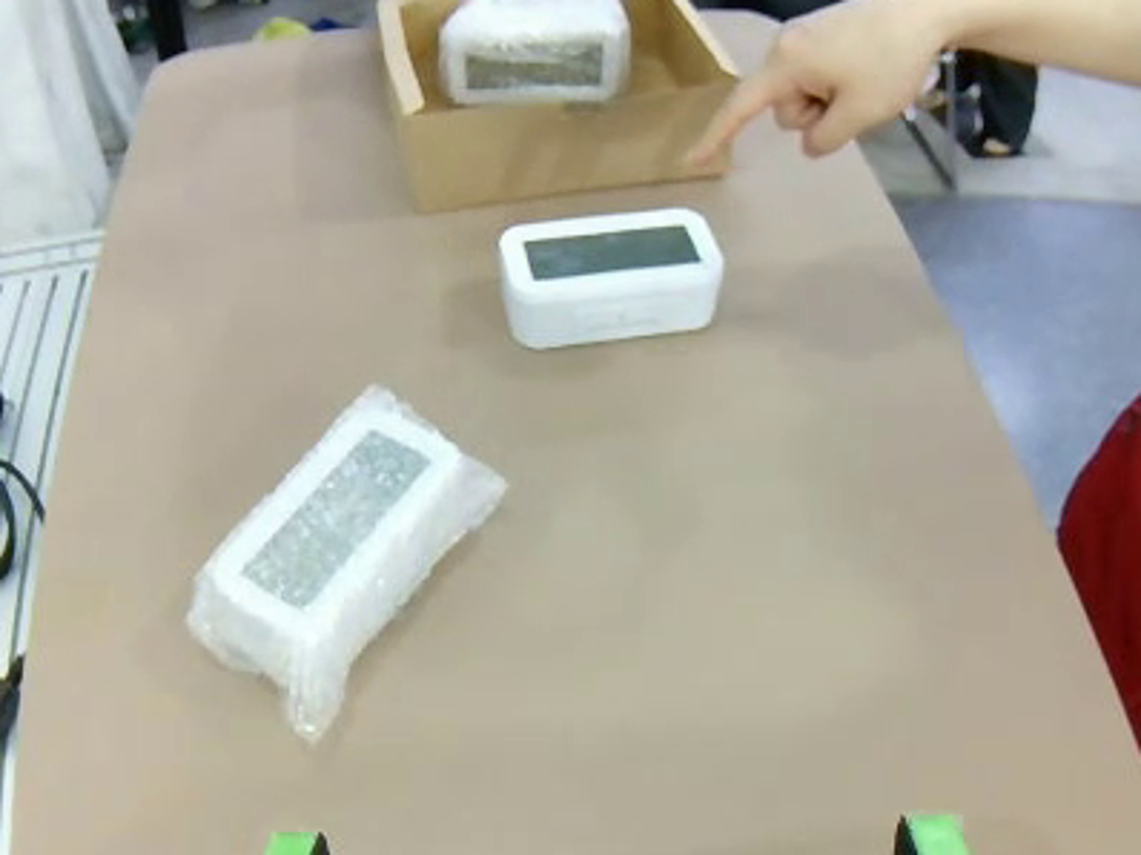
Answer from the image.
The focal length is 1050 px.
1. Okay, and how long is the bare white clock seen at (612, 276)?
about 14 centimeters
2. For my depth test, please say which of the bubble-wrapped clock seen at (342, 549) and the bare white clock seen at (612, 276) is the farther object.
the bare white clock
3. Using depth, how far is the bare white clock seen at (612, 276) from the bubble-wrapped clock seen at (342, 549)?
about 25 centimeters
